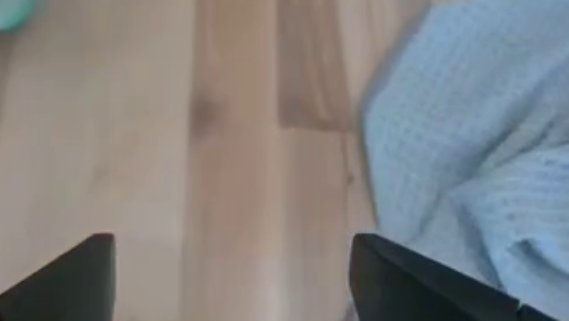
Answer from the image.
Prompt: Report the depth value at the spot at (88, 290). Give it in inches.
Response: Close to 3.1 inches.

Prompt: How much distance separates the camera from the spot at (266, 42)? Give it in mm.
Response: Depth: 295 millimeters.

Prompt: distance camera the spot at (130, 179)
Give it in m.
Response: I'd estimate 0.253 meters.

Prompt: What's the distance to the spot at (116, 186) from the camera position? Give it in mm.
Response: I'd estimate 250 millimeters.

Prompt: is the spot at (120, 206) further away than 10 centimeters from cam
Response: Yes.

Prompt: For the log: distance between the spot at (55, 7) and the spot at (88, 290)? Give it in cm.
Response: Approximately 22.9 centimeters.

